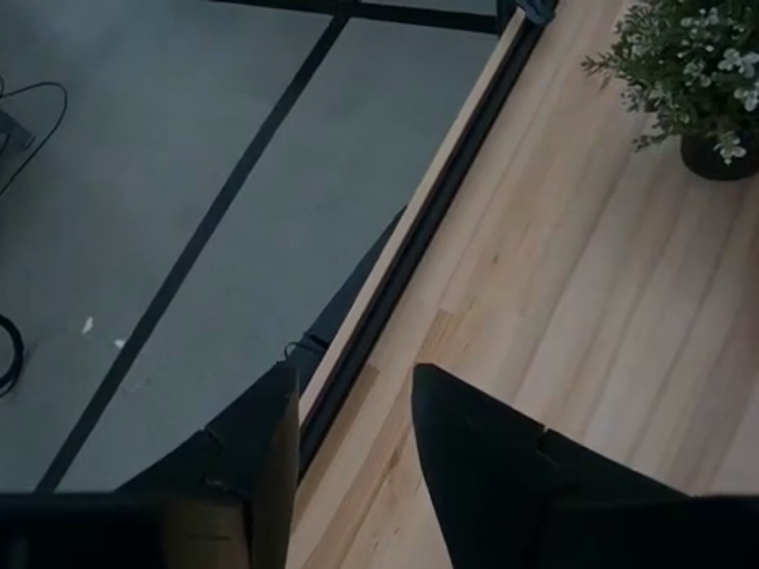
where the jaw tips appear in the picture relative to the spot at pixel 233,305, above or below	below
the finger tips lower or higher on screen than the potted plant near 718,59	lower
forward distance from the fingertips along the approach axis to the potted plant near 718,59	10.0 inches
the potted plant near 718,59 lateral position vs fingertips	9.5 inches to the right
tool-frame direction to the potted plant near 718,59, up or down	up
